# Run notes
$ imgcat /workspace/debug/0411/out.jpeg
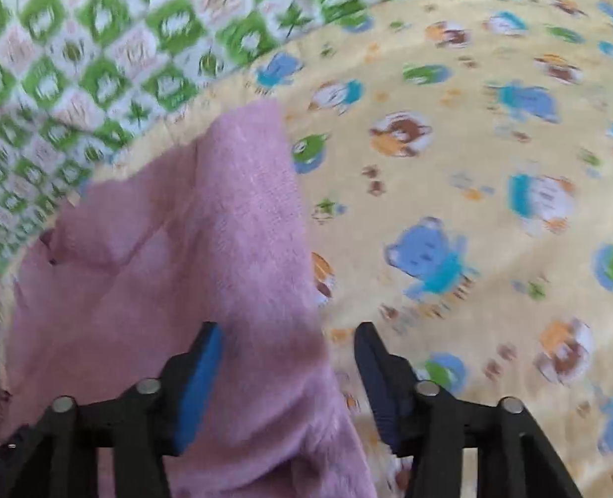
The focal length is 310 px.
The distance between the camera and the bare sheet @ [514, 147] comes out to 10.9 cm.
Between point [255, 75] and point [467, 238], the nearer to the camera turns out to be point [467, 238].
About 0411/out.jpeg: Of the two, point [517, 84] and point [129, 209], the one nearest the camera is point [517, 84].
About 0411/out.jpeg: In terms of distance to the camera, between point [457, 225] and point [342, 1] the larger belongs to point [342, 1].
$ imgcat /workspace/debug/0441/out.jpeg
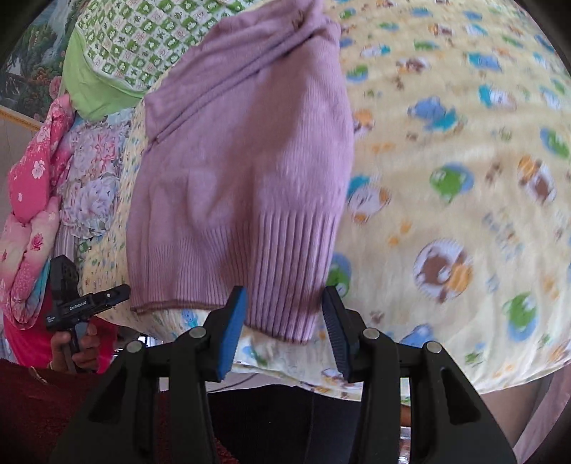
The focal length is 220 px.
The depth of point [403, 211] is 11.6 cm.
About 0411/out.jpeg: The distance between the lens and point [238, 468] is 9.8 cm.
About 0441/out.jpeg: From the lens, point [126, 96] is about 45.8 cm away.
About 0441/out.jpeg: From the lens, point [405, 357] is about 6.5 cm away.
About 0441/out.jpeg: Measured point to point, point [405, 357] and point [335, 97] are 17.4 cm apart.
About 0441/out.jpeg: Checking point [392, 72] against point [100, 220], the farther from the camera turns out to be point [100, 220].
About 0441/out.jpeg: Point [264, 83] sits 23.5 cm from the camera.
